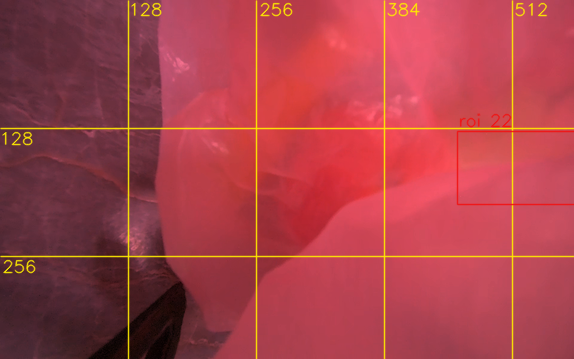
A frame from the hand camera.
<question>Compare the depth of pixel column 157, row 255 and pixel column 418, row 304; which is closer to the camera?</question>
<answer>pixel column 418, row 304</answer>
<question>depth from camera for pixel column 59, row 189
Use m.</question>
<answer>0.091 m</answer>
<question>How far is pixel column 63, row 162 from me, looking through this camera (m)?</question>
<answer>0.091 m</answer>
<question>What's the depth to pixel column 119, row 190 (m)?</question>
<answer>0.098 m</answer>
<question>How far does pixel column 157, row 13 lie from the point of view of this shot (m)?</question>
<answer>0.100 m</answer>
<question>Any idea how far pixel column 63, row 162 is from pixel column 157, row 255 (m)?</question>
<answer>0.057 m</answer>
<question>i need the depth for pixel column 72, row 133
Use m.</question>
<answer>0.092 m</answer>
